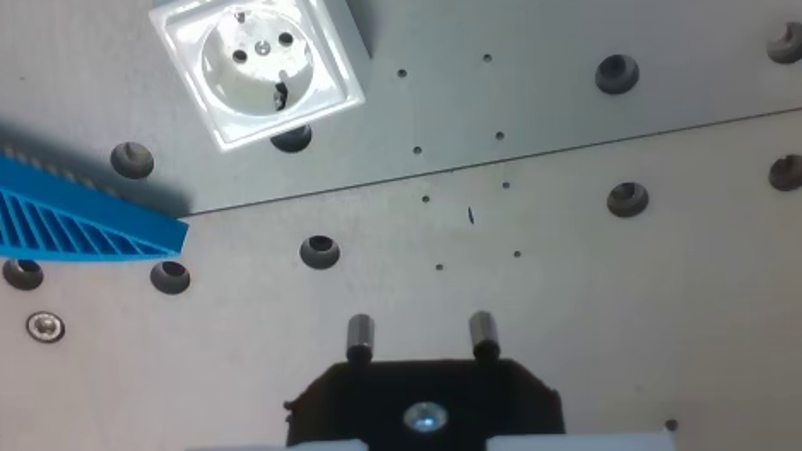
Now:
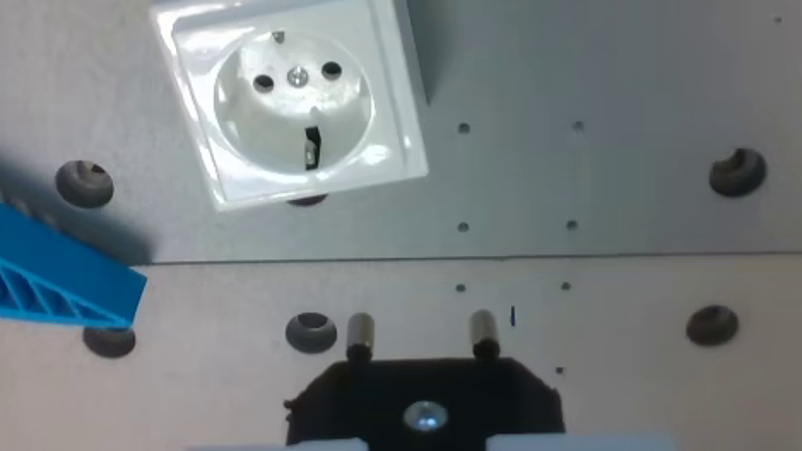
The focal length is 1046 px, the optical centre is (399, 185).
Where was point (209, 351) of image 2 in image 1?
[246, 278]
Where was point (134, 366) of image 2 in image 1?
[193, 299]
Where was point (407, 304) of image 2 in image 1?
[388, 218]
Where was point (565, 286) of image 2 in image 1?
[505, 185]
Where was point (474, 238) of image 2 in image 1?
[427, 157]
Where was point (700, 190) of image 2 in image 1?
[589, 93]
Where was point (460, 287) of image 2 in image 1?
[425, 198]
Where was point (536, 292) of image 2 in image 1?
[484, 194]
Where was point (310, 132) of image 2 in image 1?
[278, 86]
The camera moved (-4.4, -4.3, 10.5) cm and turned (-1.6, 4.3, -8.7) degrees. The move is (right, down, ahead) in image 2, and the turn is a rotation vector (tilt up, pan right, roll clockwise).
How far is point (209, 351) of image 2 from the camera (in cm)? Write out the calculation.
Same point in image 1: (246, 278)
Lens distortion: small
Corrected for the turn = (246, 278) rotated by (1.6, -4.3, 8.7) degrees = (155, 219)
Disparity in y = 219 − 351 = -132 px
Pixels from centre = 219 − 185 = 34 px
Depth = (focal length × move down − pixels from centre × move ahead) / disparity = (1046 × (-4.3) − 34 × 10.5) / (-132) = (-4497.8 − 357) / (-132) = -4854.8 / (-132) = 36.8 cm
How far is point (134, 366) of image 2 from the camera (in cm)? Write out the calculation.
Same point in image 1: (193, 299)
Lens distortion: small
Corrected for the turn = (193, 299) rotated by (1.6, -4.3, 8.7) degrees = (98, 232)
Disparity in y = 232 − 366 = -134 px
Pixels from centre = 232 − 185 = 47 px
Depth = (focal length × move down − pixels from centre × move ahead) / disparity = (1046 × (-4.3) − 47 × 10.5) / (-134) = (-4497.8 − 493.5) / (-134) = -4991.3 / (-134) = 37.2 cm
